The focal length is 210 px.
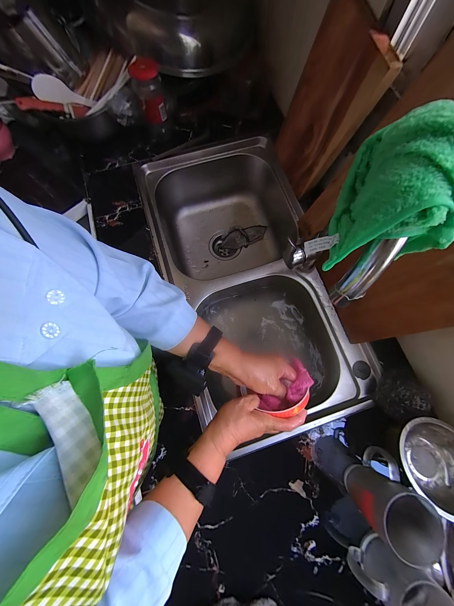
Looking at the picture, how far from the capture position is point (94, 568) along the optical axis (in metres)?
0.133

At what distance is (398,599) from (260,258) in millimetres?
712

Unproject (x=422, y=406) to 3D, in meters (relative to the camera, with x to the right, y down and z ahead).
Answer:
(0.344, 0.181, 0.374)

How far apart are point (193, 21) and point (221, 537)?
1.062 m

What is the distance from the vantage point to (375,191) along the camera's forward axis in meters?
0.169

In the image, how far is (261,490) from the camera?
0.392 metres

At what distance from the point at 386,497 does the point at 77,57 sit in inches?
42.97

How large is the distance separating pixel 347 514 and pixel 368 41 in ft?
2.717

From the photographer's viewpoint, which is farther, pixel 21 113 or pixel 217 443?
pixel 21 113

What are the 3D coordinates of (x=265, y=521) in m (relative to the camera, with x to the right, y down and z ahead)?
(0.069, 0.387, 0.377)

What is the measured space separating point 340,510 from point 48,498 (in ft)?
1.820

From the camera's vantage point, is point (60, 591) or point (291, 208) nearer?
point (60, 591)

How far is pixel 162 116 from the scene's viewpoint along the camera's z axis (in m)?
0.526

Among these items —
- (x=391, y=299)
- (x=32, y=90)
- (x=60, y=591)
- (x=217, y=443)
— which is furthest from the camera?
(x=32, y=90)

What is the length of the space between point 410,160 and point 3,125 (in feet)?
3.040

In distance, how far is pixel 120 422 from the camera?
0.197m

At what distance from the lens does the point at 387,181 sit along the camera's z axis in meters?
0.155

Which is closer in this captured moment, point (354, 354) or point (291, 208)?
point (354, 354)

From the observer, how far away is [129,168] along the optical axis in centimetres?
64.0

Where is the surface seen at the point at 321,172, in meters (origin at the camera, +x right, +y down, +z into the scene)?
(0.210, -0.290, 0.473)

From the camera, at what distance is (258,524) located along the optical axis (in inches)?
14.84

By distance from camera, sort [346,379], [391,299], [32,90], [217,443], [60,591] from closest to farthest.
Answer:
1. [60,591]
2. [217,443]
3. [391,299]
4. [346,379]
5. [32,90]

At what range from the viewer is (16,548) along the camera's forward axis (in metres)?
0.120
